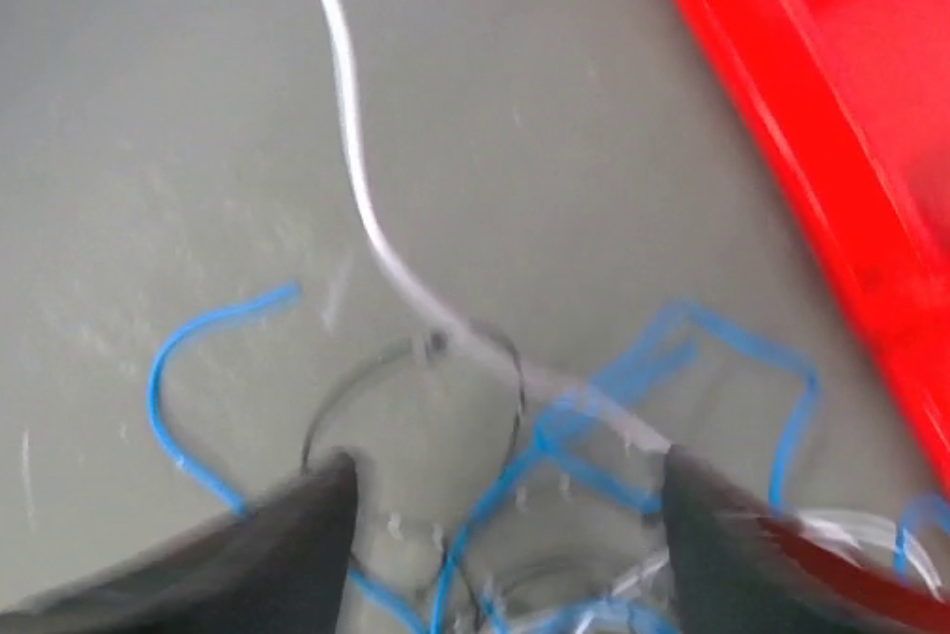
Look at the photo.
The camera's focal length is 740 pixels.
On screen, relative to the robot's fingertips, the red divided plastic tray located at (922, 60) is higher.
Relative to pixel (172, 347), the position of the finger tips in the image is lower.
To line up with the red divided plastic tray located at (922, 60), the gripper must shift right.
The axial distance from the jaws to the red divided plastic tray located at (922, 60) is 14.1 cm.
